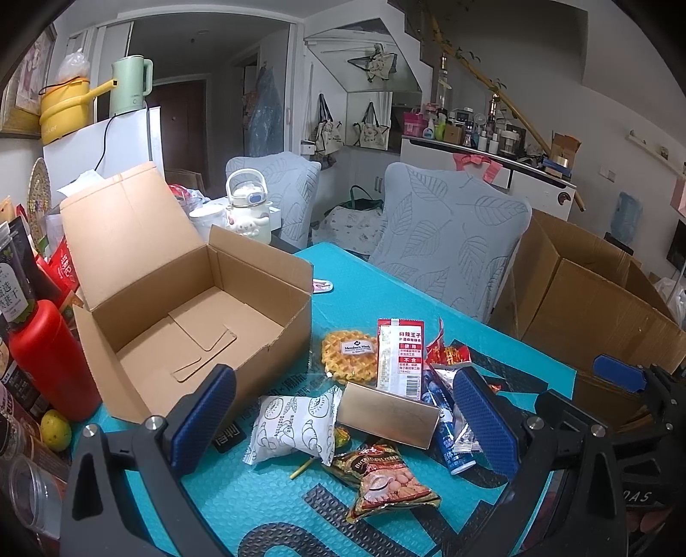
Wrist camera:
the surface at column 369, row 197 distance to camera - 221.3cm.
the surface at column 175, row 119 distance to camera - 248.4cm.
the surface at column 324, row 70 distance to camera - 158.9cm.
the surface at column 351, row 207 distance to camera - 200.0cm.
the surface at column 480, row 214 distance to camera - 61.2cm.
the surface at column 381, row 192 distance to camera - 216.2cm.
